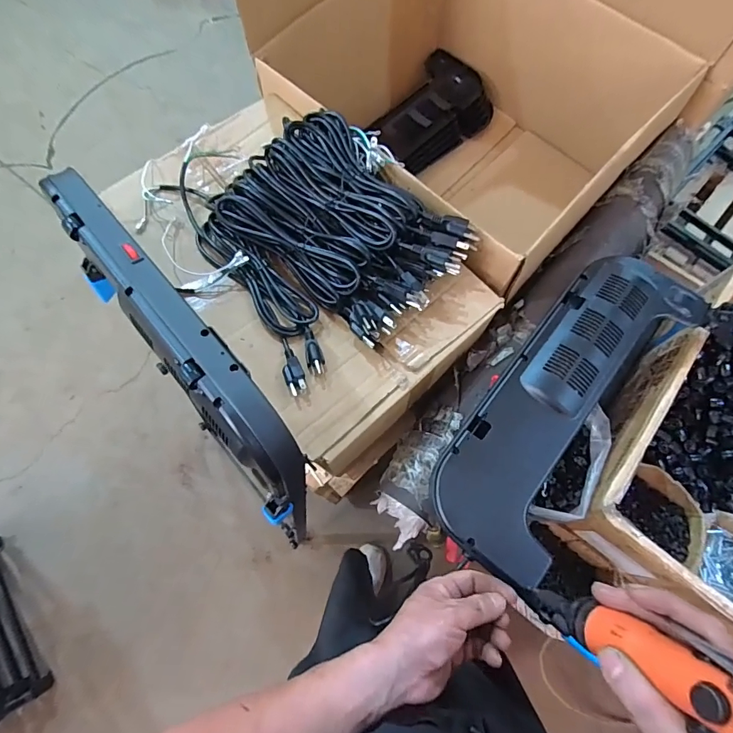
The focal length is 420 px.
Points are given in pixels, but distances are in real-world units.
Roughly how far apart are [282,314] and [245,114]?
0.363 metres

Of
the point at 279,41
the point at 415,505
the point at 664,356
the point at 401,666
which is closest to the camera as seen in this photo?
the point at 401,666

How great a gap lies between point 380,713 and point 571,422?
1.261 feet

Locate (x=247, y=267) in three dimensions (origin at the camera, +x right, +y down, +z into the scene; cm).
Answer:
(-17.1, -14.2, 60.7)

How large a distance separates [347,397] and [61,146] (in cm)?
206.6

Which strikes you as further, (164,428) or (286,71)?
(164,428)

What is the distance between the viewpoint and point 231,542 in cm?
136.8

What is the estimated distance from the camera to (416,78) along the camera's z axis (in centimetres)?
99.8

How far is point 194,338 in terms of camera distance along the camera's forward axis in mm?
421

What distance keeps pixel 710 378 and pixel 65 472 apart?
1.757 metres

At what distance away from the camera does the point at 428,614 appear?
405 mm

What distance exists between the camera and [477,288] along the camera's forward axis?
0.598 metres

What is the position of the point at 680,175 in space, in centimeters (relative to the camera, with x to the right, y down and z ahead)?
(56.1, -34.1, 75.4)

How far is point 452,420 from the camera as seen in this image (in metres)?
0.589

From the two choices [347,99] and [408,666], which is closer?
[408,666]

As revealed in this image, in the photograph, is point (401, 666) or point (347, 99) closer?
point (401, 666)

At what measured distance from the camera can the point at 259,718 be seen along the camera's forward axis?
13.97 inches

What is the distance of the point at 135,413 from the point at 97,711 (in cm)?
88.6

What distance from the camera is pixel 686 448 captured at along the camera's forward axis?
718 millimetres

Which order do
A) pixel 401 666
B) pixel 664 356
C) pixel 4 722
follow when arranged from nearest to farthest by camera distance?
pixel 401 666 → pixel 664 356 → pixel 4 722

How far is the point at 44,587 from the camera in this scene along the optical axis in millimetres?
1270

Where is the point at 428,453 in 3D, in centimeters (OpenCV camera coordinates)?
(8.5, 11.9, 57.8)

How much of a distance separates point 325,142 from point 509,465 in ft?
1.670
